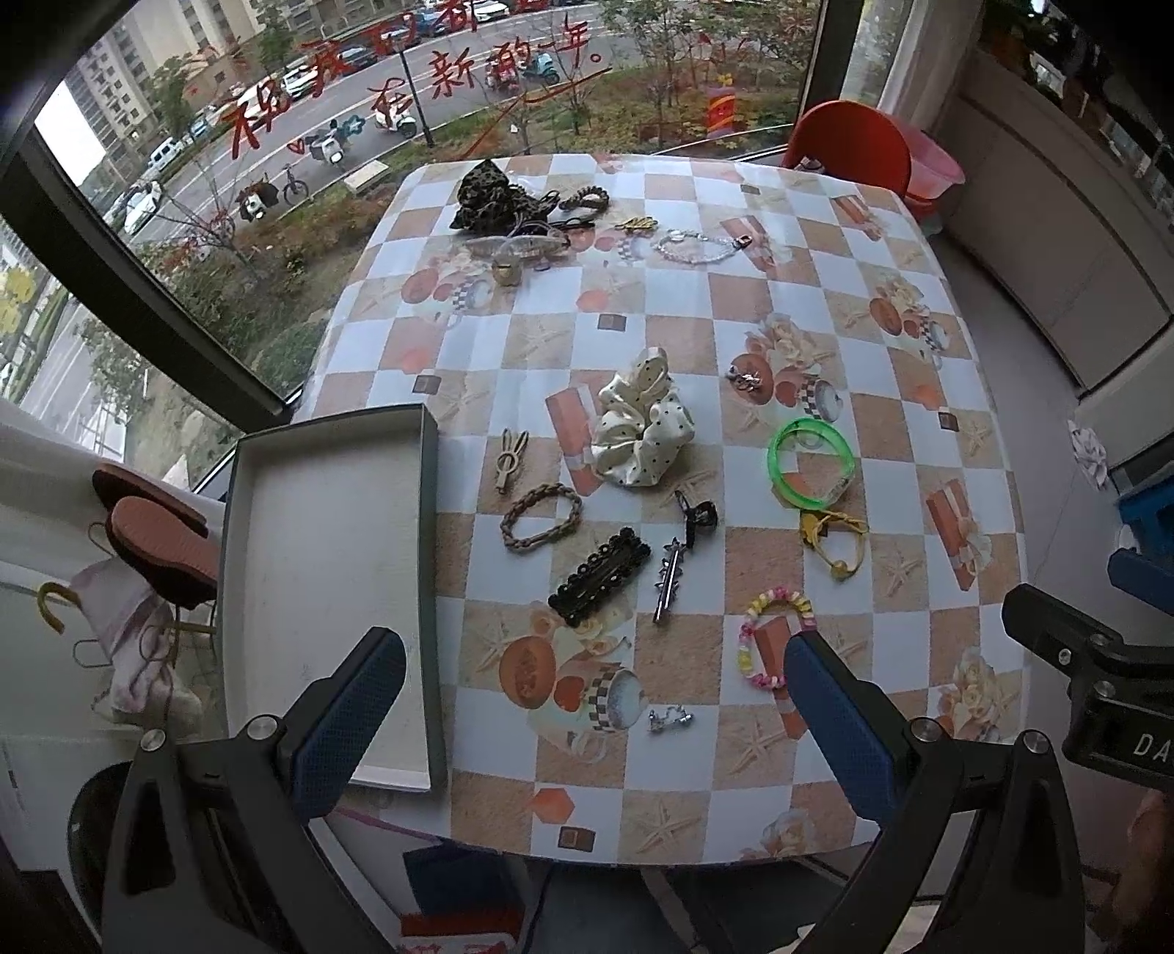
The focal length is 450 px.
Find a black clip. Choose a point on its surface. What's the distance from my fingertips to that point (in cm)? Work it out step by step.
Where the fingertips would meet: pixel (591, 620), depth ≈ 13.1 cm
Black clip: pixel (599, 577), depth ≈ 32.1 cm
Ahead = object depth - fingertip depth = 32.1 - 13.1 = 19.0 cm
Right of the fingertips ≈ 0.5 cm
Down from the fingertips ≈ 1.9 cm
Distance = √(ahead² + right² + down²) = √(19.0² + 0.5² + 1.9²) = 19.1 cm
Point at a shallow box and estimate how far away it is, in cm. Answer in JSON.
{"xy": [323, 588], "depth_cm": 32.5}
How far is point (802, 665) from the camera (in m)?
0.100
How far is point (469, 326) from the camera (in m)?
0.401
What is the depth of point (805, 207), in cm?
44.9
